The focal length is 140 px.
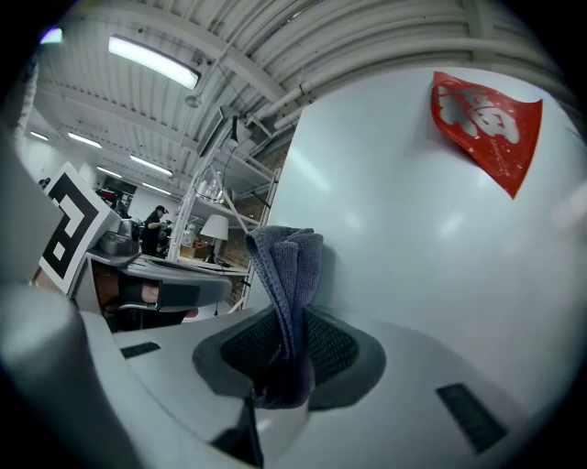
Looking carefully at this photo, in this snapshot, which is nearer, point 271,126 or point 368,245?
point 368,245

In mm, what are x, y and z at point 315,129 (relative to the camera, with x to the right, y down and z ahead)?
(36, -171, 187)

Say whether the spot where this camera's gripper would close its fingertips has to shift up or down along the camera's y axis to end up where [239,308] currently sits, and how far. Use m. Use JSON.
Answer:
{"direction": "down", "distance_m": 0.534}

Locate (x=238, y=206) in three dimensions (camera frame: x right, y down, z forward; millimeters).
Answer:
(-749, -415, 1803)

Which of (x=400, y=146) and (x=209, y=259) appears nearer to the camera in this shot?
(x=400, y=146)

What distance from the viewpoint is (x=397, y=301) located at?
80 millimetres

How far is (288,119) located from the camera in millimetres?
1108

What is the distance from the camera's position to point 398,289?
3.22 inches

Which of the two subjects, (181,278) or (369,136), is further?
(369,136)

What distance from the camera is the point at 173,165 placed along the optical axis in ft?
9.433

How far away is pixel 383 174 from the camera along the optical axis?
0.352 feet

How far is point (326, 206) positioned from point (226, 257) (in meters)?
1.803

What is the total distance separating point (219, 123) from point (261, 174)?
107.4 cm

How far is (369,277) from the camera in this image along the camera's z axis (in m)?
0.098

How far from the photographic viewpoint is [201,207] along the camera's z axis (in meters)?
0.909

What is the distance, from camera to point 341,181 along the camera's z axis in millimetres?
135

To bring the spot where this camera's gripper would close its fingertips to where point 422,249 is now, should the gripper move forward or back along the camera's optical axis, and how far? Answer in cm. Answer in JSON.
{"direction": "back", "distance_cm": 2.9}

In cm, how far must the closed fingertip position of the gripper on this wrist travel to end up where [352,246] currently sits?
7.3

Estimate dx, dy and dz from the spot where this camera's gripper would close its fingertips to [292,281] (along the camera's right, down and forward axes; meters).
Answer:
(0.006, -0.019, -0.005)

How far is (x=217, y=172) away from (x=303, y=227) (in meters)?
1.011

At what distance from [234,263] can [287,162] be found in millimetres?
1508

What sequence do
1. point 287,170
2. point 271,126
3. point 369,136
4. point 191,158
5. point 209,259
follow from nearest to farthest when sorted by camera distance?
1. point 369,136
2. point 287,170
3. point 209,259
4. point 271,126
5. point 191,158

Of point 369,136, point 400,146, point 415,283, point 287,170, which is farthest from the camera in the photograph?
point 287,170

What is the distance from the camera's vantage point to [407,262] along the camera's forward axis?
82mm

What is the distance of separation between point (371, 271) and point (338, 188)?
0.087 meters

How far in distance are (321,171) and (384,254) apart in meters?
0.117

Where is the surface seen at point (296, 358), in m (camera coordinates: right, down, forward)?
(0.003, 0.099, 0.092)
